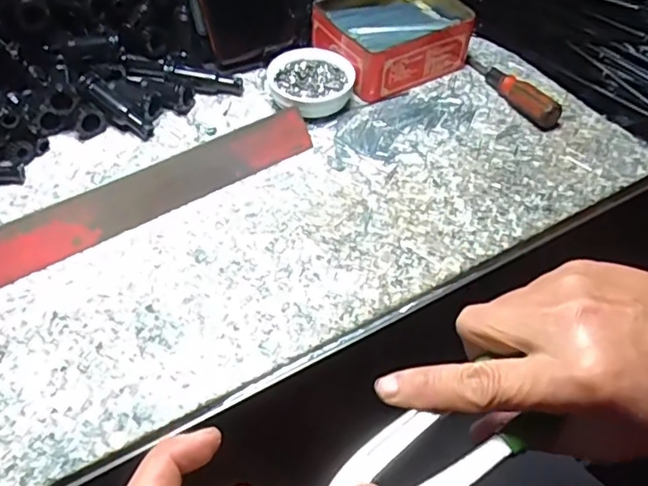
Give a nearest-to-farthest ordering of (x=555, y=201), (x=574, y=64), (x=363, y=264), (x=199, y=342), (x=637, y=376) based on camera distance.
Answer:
(x=637, y=376) < (x=199, y=342) < (x=363, y=264) < (x=555, y=201) < (x=574, y=64)

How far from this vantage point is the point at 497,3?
589 millimetres

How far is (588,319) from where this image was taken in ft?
0.719

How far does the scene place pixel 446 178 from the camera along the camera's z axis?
448 mm

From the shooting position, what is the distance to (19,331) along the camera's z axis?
1.151 feet

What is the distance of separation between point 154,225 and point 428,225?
194 mm

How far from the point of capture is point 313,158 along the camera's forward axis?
459mm

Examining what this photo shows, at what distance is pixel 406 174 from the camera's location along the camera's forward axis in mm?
449

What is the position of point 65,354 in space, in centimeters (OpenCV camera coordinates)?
(-15.2, 6.6, 34.1)

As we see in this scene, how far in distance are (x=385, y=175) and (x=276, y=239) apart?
0.104 metres

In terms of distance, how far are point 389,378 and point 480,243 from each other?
189 millimetres

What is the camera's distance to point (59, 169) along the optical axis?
1.457 feet

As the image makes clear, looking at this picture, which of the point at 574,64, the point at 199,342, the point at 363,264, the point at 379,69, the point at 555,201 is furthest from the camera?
the point at 574,64

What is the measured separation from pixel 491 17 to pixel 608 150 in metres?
0.205

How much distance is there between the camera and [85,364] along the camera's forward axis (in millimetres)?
338

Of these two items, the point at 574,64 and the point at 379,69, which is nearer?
the point at 379,69

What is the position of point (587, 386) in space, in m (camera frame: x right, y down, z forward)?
(0.095, 0.052, 0.209)

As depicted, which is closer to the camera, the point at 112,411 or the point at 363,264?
the point at 112,411

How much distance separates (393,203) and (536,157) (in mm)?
132

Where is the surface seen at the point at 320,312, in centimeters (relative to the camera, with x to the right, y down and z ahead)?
(-0.2, 4.4, 36.5)

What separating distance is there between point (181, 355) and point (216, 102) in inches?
9.72

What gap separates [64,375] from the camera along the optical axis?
33.3 centimetres

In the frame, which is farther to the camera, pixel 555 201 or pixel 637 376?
pixel 555 201
